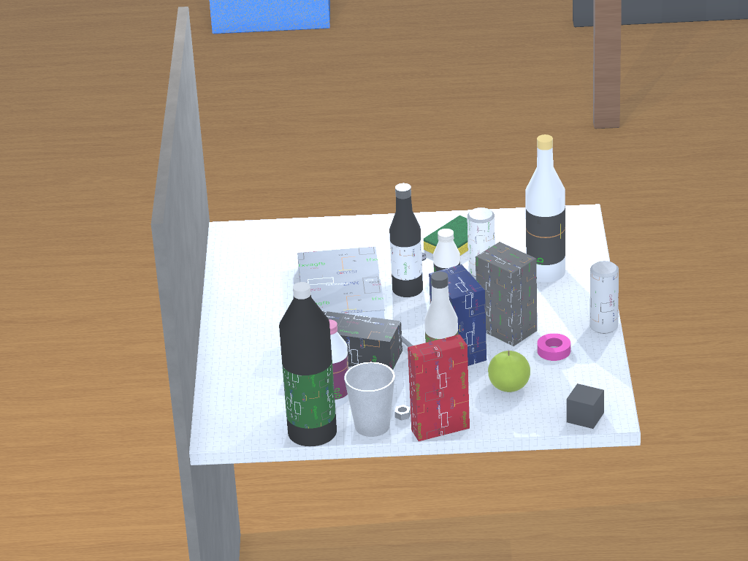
estimated depth of the spot at pixel (472, 4): 7.49 m
the can @ (479, 234) camera range: 4.58 m
the box @ (508, 292) to the book @ (344, 280) dist: 0.37 m
